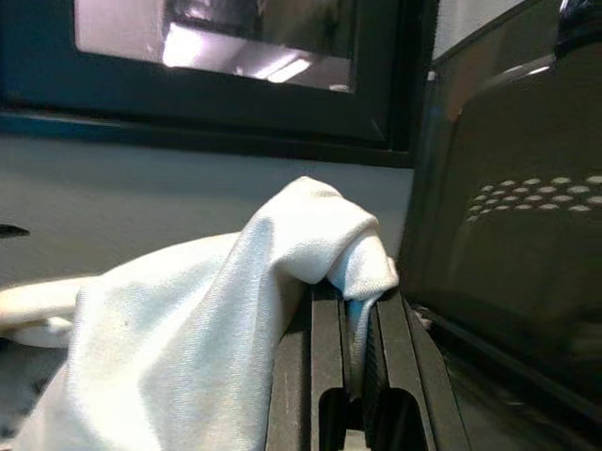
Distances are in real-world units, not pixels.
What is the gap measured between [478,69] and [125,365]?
0.349 meters

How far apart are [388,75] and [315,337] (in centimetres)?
58.4

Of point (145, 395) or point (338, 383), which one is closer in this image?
point (338, 383)

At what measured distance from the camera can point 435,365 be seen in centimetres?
7.1

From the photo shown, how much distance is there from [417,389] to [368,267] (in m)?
0.025

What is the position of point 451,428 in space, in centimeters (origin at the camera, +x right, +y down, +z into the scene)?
(2.4, 3.4, 6.2)

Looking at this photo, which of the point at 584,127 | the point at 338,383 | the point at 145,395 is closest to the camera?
the point at 338,383

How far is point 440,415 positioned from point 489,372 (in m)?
0.291

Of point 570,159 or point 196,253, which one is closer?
point 196,253

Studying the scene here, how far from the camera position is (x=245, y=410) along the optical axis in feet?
0.253

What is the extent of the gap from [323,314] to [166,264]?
50 millimetres

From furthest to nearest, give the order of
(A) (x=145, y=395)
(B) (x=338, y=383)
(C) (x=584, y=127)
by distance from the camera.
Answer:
(C) (x=584, y=127)
(A) (x=145, y=395)
(B) (x=338, y=383)

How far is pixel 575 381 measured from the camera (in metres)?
0.257

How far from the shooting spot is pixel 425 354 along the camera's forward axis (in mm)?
72

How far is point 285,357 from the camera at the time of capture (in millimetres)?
72

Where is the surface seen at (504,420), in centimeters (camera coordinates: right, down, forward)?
(14.9, 14.8, 28.1)

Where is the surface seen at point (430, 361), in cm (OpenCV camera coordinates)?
(2.4, 2.6, 7.1)

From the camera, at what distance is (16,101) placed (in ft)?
1.350

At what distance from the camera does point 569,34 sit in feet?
0.838

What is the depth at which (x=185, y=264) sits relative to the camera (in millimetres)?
102

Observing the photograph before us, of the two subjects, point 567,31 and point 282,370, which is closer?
point 282,370

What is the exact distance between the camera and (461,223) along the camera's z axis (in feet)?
1.158

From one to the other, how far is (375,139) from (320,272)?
53.0 centimetres
